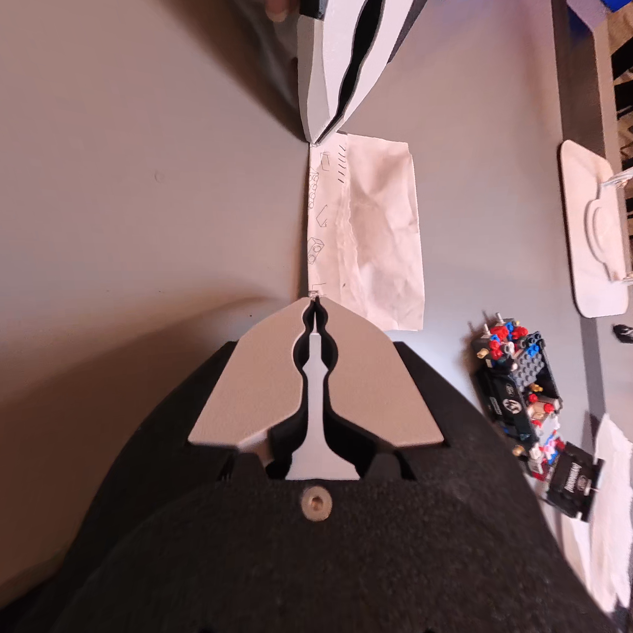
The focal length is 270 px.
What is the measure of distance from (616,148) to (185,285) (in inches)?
26.31

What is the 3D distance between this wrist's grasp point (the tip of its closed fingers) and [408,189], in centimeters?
11.3

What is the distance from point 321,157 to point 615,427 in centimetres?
47.0

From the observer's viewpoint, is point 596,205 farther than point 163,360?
Yes

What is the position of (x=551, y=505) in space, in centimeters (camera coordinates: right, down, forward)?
(22.2, 17.9, 25.1)

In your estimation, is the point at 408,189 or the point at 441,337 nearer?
the point at 408,189

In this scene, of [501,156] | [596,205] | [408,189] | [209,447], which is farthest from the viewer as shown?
[596,205]

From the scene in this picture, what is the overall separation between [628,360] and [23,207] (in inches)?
25.55

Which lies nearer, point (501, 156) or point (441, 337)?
point (441, 337)

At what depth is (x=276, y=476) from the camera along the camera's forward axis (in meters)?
0.15

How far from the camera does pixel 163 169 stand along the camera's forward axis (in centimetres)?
13.4

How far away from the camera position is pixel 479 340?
0.752ft

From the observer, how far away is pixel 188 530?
0.05 m

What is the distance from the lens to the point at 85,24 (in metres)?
0.12

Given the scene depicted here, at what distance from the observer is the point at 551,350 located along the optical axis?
0.29 meters

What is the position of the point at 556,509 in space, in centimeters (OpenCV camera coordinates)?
(24.8, 20.0, 27.5)

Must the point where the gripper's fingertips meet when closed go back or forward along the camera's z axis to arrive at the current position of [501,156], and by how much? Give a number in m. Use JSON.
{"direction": "forward", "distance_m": 0.129}

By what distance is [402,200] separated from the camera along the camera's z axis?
183mm

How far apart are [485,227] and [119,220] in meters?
0.29

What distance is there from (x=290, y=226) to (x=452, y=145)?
0.614 ft

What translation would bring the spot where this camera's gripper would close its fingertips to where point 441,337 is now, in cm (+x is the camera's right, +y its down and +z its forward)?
(10.2, 2.5, 7.2)

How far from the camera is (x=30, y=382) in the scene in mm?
107

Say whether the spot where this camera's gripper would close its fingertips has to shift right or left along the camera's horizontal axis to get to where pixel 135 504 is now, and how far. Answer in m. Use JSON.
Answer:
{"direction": "left", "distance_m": 0.036}

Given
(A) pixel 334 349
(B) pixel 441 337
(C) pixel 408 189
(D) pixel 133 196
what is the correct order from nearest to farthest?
(A) pixel 334 349
(D) pixel 133 196
(C) pixel 408 189
(B) pixel 441 337

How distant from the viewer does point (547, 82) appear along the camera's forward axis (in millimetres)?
331

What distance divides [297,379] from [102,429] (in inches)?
3.92

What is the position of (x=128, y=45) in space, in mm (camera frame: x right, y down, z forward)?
(-93, -134, 131)
